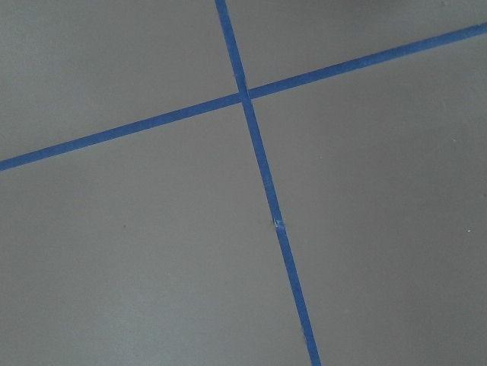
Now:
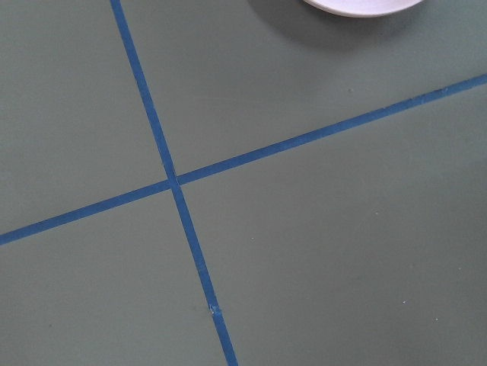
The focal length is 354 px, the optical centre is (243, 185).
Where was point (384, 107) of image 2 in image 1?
[479, 24]
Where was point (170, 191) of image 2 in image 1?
[240, 104]
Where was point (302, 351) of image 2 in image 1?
[360, 269]
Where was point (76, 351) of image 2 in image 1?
[148, 250]
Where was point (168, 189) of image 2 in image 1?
[239, 103]
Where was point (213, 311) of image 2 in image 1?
[277, 225]
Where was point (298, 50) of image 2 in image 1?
out of view
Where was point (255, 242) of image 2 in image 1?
[323, 162]
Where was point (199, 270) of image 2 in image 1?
[266, 185]
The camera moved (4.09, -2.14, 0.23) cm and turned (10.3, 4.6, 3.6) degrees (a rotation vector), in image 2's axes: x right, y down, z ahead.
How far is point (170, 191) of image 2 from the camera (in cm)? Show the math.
Same point in image 1: (240, 104)
Lens distortion: small
Corrected for the turn = (240, 104) rotated by (-10.3, -4.6, -3.6) degrees = (209, 170)
Parallax in x = 209 − 170 = 39 px
Pixels from centre = 209 − 243 = -34 px
Depth = (focal length × move right − pixels from centre × move ahead) ÷ parallax = (354 × 4.09 − (-34) × 0.23) ÷ 39 = (1447.86 − (-7.82)) ÷ 39 = 1455.68 ÷ 39 = 37.3 cm
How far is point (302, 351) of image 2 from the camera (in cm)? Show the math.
Same point in image 1: (360, 269)
Lens distortion: small
Corrected for the turn = (360, 269) rotated by (-10.3, -4.6, -3.6) degrees = (342, 330)
Parallax in x = 342 − 302 = 40 px
Pixels from centre = 342 − 243 = 99 px
Depth = (focal length × move right − pixels from centre × move ahead) ÷ parallax = (354 × 4.09 − 99 × 0.23) ÷ 40 = (1447.86 − 22.77) ÷ 40 = 1425.09 ÷ 40 = 35.6 cm
